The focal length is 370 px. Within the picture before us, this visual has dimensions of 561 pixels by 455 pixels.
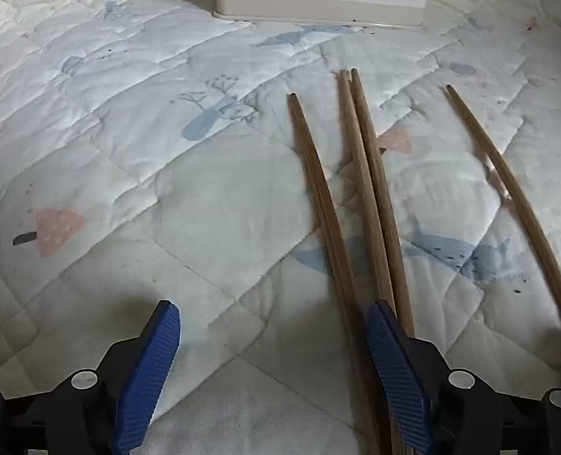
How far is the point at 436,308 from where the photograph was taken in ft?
0.440

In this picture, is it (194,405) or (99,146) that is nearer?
(194,405)

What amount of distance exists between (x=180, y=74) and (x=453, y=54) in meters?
0.221

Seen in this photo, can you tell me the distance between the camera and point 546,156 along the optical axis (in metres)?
0.191

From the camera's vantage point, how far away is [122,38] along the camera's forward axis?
9.90 inches

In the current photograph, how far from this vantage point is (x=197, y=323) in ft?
0.418

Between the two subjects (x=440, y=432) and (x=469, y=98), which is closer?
(x=440, y=432)

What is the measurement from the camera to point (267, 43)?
0.245 meters

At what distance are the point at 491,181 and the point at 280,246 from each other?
4.81 inches

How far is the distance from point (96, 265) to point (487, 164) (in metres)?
0.205

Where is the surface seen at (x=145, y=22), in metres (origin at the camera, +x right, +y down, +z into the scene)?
(-0.118, -0.179, 0.268)

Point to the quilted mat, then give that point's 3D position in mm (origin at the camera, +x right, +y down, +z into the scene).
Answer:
(104,163), at (-90, -32, 170)

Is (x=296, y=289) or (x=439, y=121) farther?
(x=439, y=121)

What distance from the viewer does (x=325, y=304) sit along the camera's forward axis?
13.4 centimetres

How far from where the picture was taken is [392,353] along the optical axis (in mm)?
97

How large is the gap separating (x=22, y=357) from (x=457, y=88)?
296 millimetres

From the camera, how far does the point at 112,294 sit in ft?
0.430

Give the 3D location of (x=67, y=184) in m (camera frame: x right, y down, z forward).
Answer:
(-0.107, -0.021, 0.161)
